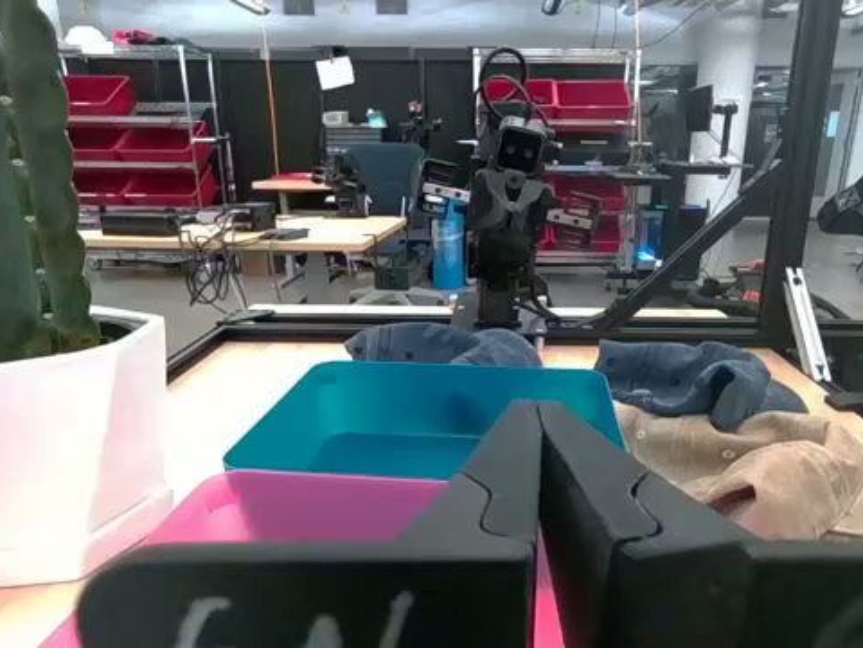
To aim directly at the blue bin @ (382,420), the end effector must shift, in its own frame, down.
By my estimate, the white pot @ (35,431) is 0.330 meters from the camera.
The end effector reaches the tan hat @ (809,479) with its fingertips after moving 0.175 meters right, 0.139 meters down and 0.186 meters forward.
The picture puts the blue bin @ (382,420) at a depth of 0.518 meters.
